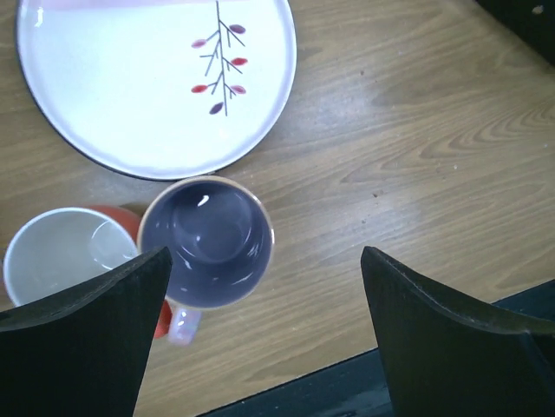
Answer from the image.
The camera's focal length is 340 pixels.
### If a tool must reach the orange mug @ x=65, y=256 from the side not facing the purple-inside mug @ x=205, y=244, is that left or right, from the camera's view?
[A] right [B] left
B

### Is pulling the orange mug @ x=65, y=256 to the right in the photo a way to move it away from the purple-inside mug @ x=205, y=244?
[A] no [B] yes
A

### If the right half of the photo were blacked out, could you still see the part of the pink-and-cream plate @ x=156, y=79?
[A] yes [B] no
A

